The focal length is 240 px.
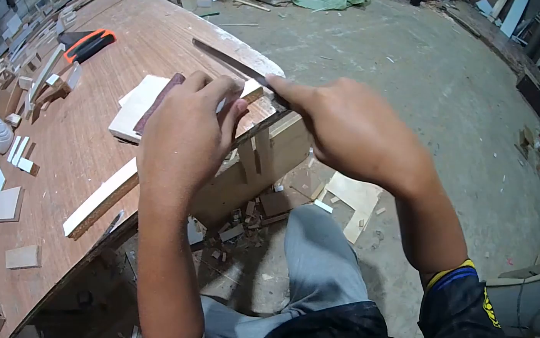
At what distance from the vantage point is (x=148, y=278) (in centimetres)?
19.3

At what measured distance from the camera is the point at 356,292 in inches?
20.05

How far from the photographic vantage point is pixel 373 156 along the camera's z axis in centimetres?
16.1

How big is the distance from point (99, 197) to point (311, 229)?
52.7 centimetres

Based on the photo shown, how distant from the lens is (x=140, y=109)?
0.788 ft

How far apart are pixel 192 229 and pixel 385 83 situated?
1453 mm

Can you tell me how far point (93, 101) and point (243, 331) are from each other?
2.014ft

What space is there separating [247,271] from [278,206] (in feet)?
0.973

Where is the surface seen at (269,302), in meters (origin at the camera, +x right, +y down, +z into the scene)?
(-0.001, 0.516, 0.818)

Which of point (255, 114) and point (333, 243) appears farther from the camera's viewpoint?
point (333, 243)

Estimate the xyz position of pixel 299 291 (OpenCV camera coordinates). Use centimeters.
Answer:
(7.6, 31.7, 55.6)

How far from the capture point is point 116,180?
0.685ft

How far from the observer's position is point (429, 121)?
1.262 meters

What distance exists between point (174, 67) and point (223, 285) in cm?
81.6

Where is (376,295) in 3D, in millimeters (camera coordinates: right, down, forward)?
(454, 524, 822)

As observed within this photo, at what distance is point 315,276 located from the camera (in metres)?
0.547

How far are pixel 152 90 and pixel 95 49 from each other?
31.8cm

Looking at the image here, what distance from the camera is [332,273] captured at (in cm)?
53.3

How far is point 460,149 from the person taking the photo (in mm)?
1173

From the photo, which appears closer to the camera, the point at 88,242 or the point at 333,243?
the point at 88,242
